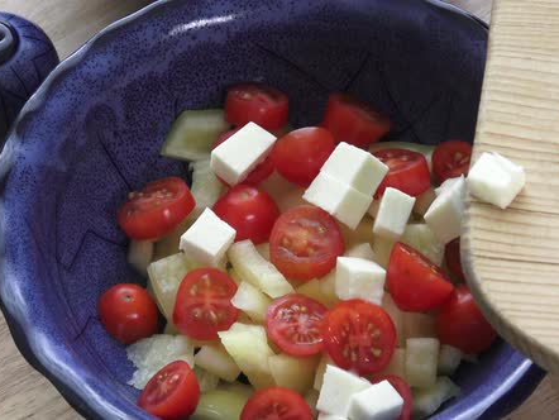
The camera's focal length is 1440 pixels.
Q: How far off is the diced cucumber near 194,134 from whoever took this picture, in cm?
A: 54.5cm.
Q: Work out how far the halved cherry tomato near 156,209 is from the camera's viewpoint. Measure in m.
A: 0.515m.
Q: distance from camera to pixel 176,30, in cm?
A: 52.5cm.
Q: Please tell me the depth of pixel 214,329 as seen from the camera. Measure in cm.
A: 49.2cm.
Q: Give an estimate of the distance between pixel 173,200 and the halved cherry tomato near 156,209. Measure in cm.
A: 0.7cm.
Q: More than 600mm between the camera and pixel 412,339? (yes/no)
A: No.
